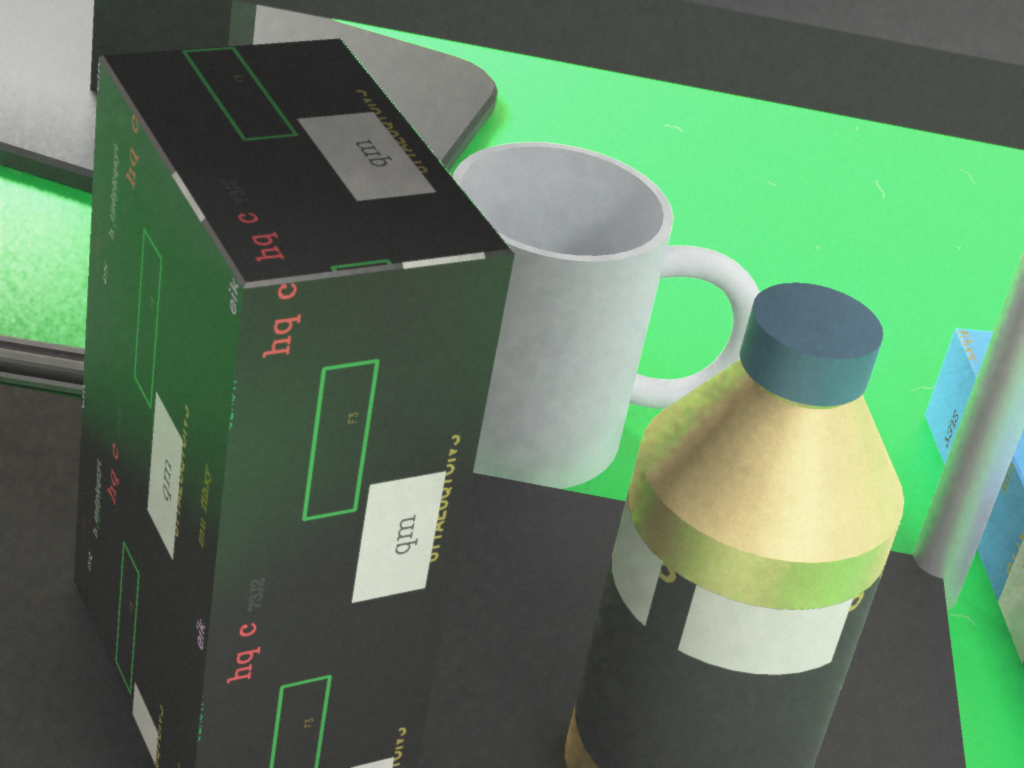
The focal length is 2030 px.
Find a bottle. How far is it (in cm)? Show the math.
Pixel: (745, 552)
Opposite edges: (624, 508), (881, 573)
Size in pixels = sqrt((881 - 624)**2 + (573 - 508)**2) = 265 px
Actual size ~ 6.2 cm
Depth = focal length * actual size / size in pixels = 2030 * 6.2 / 265 = 47.5 cm
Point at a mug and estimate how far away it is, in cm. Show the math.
Pixel: (580, 306)
Opposite edges: (600, 153), (620, 439)
Size in pixels = sqrt((620 - 600)**2 + (439 - 153)**2) = 287 px
Actual size ~ 9.2 cm
Depth = focal length * actual size / size in pixels = 2030 * 9.2 / 287 = 65.1 cm
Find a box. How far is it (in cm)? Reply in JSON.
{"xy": [276, 404], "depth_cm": 42.1}
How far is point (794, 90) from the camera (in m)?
0.299
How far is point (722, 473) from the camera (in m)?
0.458
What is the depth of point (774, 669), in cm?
47.5
